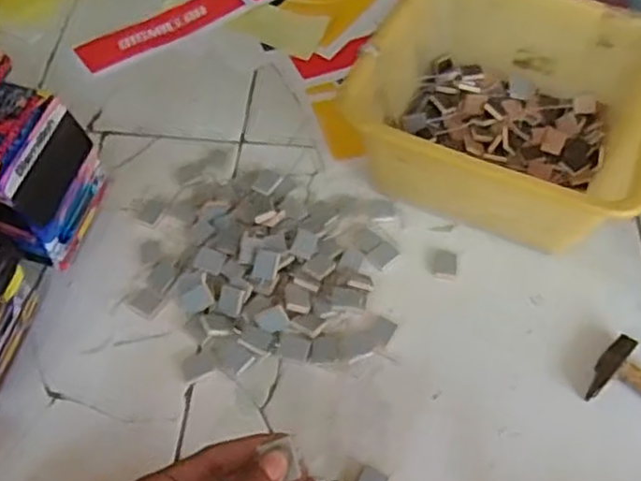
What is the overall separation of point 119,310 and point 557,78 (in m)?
0.50

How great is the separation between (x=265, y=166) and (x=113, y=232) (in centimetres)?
15.3

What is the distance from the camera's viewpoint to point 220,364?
0.58m

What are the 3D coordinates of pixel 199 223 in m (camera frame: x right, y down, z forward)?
(-0.109, -0.016, 0.654)

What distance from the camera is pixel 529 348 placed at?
0.59 metres

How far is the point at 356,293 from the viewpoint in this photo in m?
0.61

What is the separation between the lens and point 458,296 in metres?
0.62

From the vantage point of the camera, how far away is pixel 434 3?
2.392 ft

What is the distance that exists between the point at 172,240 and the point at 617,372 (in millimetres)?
395

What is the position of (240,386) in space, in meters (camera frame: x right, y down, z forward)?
(-0.063, 0.114, 0.571)

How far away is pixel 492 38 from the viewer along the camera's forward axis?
2.425 feet

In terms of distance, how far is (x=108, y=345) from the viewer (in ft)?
1.94

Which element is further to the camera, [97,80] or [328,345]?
[97,80]

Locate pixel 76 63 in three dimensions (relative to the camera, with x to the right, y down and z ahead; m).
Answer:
(-0.262, -0.191, 0.777)

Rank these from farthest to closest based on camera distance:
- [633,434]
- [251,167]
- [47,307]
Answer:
[251,167] > [47,307] > [633,434]

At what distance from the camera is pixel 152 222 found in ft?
2.15

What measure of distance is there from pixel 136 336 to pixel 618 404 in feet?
1.29

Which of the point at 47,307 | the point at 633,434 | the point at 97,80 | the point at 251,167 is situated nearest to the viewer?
the point at 633,434

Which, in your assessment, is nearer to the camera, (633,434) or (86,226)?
(633,434)

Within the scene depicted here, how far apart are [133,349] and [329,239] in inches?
7.43

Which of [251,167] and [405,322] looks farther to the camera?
[251,167]

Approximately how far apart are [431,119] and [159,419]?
15.39 inches

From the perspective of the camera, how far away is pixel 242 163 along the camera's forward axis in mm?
698
